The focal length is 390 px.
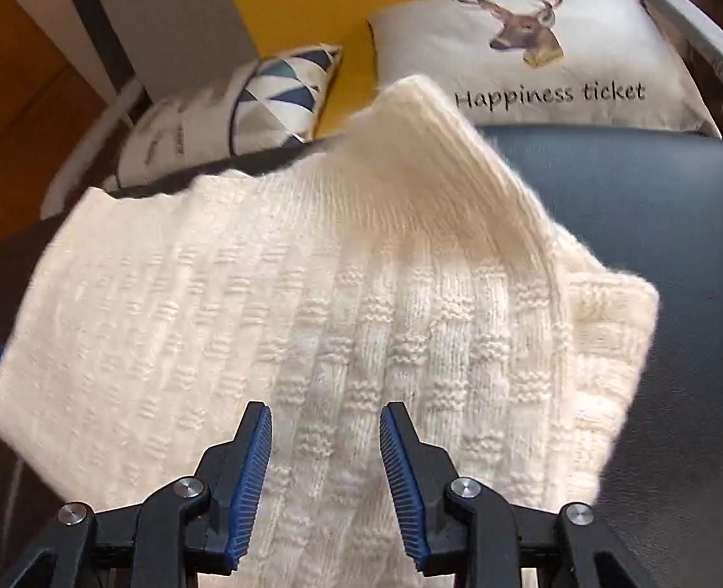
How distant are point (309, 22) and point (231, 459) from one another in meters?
0.827

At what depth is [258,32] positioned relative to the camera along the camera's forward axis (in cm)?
68.4

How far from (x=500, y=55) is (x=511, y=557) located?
0.574 m

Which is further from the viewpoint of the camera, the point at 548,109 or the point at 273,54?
the point at 273,54

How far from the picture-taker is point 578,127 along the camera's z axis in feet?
0.799

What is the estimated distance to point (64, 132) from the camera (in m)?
1.042

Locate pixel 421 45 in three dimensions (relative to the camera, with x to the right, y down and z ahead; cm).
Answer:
(9.9, -37.4, 50.2)

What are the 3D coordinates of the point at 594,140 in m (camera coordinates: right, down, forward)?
(0.169, -0.109, 0.230)

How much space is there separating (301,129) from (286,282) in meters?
0.474

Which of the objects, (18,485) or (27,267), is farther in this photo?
(27,267)

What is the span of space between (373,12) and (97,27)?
0.777 m

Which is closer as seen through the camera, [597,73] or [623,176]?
[623,176]

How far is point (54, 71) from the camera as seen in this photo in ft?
3.070

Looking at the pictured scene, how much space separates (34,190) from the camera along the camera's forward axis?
958 millimetres

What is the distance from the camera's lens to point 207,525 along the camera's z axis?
2.50 inches

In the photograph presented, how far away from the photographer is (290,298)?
0.190 meters

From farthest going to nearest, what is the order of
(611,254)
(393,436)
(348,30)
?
1. (348,30)
2. (611,254)
3. (393,436)

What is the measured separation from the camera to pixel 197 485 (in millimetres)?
71

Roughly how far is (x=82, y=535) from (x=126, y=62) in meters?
1.174

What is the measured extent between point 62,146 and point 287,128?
110.3 centimetres

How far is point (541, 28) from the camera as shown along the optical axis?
0.424 m

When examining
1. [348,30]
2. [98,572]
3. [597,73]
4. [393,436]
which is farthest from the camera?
[348,30]

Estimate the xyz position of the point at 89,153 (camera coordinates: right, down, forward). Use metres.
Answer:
(-0.620, -0.337, 0.707)
